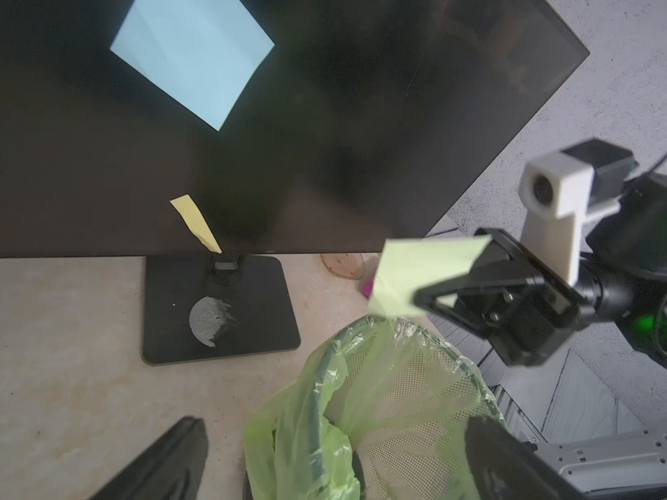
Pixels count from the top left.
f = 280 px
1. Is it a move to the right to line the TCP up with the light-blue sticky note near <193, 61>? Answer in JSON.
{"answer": false}
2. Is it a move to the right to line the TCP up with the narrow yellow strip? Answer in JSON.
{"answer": false}
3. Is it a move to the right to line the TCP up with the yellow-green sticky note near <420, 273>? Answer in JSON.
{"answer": true}
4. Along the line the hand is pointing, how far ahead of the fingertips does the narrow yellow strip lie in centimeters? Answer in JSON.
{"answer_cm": 23.6}
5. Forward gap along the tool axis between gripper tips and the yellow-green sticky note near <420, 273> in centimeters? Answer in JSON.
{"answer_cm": 11.9}
